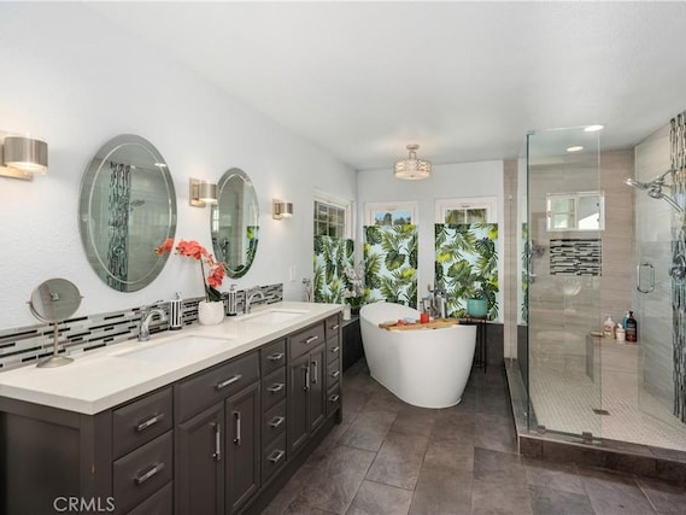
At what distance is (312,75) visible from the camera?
7.52ft

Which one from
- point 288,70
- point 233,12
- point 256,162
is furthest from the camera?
point 256,162

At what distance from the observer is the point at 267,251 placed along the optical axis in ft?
10.2

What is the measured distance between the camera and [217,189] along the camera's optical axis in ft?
8.02

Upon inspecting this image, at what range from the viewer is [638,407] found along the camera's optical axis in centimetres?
298

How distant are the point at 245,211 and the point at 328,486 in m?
1.94

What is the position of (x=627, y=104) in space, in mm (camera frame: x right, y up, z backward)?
(2165, 1164, -2655)

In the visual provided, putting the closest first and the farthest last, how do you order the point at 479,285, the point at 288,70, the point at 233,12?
the point at 233,12
the point at 288,70
the point at 479,285

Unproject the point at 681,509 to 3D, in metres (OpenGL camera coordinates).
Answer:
(1.82, -1.36, -1.86)

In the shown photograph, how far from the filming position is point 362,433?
2.75 metres

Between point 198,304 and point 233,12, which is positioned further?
point 198,304

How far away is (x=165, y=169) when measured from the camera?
2.12m

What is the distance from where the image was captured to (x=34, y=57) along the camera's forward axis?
1518 millimetres

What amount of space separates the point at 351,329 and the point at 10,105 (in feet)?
11.2

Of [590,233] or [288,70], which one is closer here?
[288,70]

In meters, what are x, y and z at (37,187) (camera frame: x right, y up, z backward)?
(-1.24, 0.28, -1.53)

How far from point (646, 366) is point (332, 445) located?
3.04 meters

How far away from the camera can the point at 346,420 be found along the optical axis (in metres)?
2.96

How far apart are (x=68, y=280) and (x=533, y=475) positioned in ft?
9.01

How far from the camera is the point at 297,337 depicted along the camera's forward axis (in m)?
2.27

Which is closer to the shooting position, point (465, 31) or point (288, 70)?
point (465, 31)

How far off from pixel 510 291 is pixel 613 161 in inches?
71.8

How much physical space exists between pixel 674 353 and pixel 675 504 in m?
1.48
